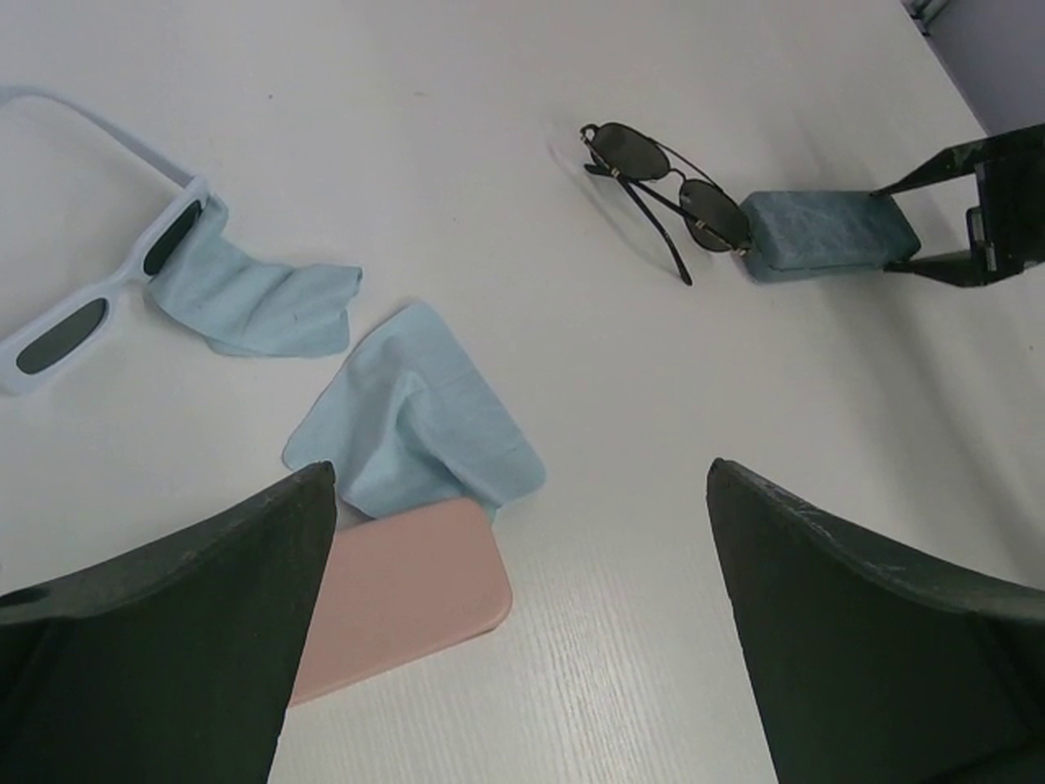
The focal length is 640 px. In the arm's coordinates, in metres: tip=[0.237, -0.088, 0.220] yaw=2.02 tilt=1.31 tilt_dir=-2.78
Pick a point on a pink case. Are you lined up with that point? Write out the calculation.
Pink case: at (415, 580)
Spot straight below the gripper: (409, 576)
Offset right in the image: about 0.002 m
Offset up in the image: about -0.002 m
Image right, in the arm's axes = (cos(yaw), sin(yaw)) = (cos(2.02), sin(2.02)) = (-0.434, 0.901)
Image up, in the arm's axes = (-sin(yaw), cos(yaw)) = (-0.901, -0.434)
Move = offset right * image right + offset up * image up = 0.002 * (-0.434, 0.901) + (-0.002) * (-0.901, -0.434) = (0.001, 0.003) m
New position = tip + move = (0.237, -0.088) + (0.001, 0.003) = (0.238, -0.085) m
Length of the move = sqrt(0.001^2 + 0.003^2) = 0.003 m
Lined up (within 0.02 m)? 0.003 < 0.02, so yes
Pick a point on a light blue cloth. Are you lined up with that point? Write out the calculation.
Light blue cloth: at (255, 309)
Spot straight below the gripper: (409, 576)
Offset right in the image: about -0.094 m
Offset up in the image: about 0.145 m
Image right, in the arm's axes = (cos(yaw), sin(yaw)) = (cos(2.02), sin(2.02)) = (-0.434, 0.901)
Image up, in the arm's axes = (-sin(yaw), cos(yaw)) = (-0.901, -0.434)
Move = offset right * image right + offset up * image up = -0.094 * (-0.434, 0.901) + 0.145 * (-0.901, -0.434) = (-0.090, -0.148) m
New position = tip + move = (0.237, -0.088) + (-0.090, -0.148) = (0.147, -0.236) m
Length of the move = sqrt((-0.090)^2 + (-0.148)^2) = 0.173 m
Lined up (within 0.02 m)? 0.173 >= 0.02, so no
